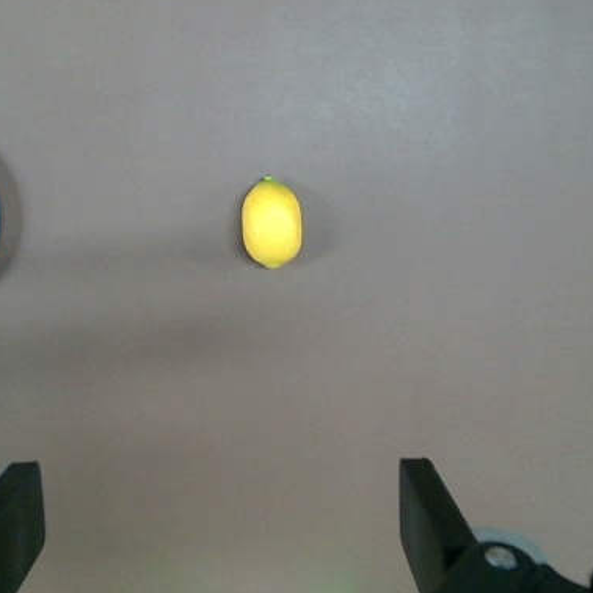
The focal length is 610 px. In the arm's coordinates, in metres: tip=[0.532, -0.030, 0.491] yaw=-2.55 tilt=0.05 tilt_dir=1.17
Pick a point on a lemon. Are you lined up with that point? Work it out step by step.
Lemon: at (270, 209)
Where the gripper would land: (264, 245)
Error right in the image ≈ 0.007 m
Error up in the image ≈ 0.035 m
Image right, in the arm's axes = (cos(yaw), sin(yaw)) = (cos(-2.55), sin(-2.55)) = (-0.830, -0.558)
Image up, in the arm's axes = (-sin(yaw), cos(yaw)) = (0.558, -0.830)
Move = error right × image right + error up × image up = 0.007 × (-0.830, -0.558) + 0.035 × (0.558, -0.830) = (0.014, -0.033) m
New position = tip + move = (0.532, -0.030) + (0.014, -0.033) = (0.546, -0.063) m
Distance to move = √(0.014² + (-0.033)²) = 0.036 m
Lined up (within 0.02 m)? 0.036 ≥ 0.02, so no
